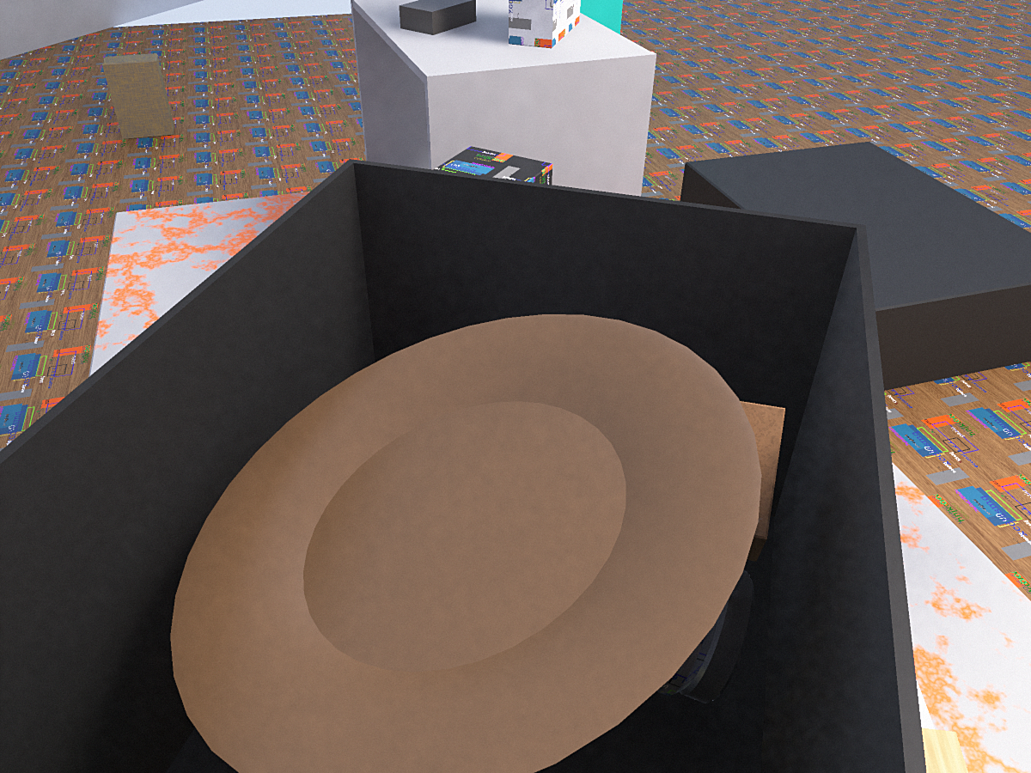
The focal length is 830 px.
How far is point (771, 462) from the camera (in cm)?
35.0
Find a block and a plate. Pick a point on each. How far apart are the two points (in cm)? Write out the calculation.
Block: pixel (436, 15), depth: about 73.0 cm
Plate: pixel (468, 554), depth: about 31.9 cm
Gap across the image: about 39.3 cm
Depth gap = 73.0 - 31.9 = 41.1 cm
Distance = sqrt(gap across the image^2 + depth gap^2) = sqrt(39.3^2 + 41.1^2) = 56.9 cm
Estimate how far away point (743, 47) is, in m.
4.00
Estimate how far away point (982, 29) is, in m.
4.34
